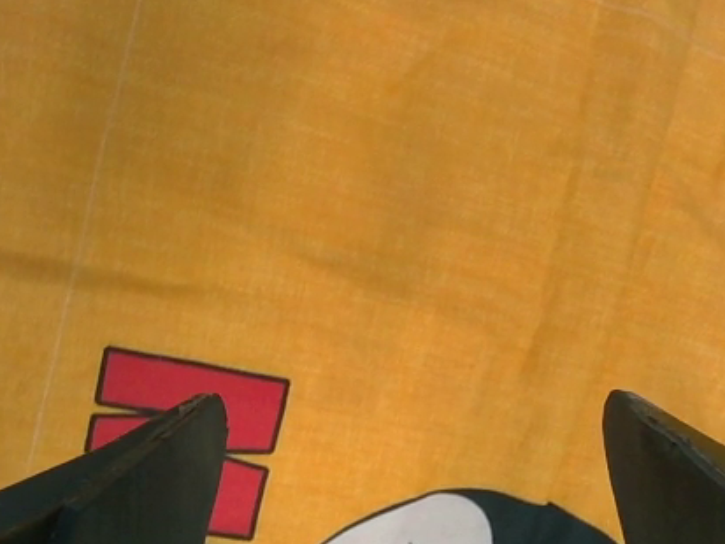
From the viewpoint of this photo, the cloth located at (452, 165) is 28.6 cm away.
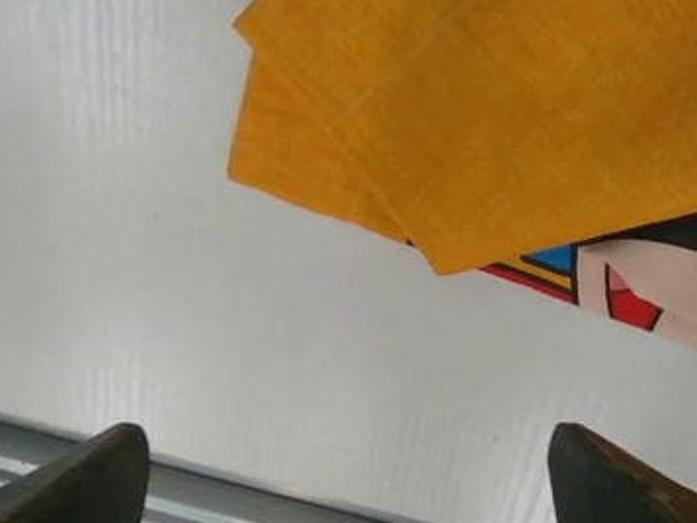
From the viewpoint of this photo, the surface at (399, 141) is 25.9 cm away.
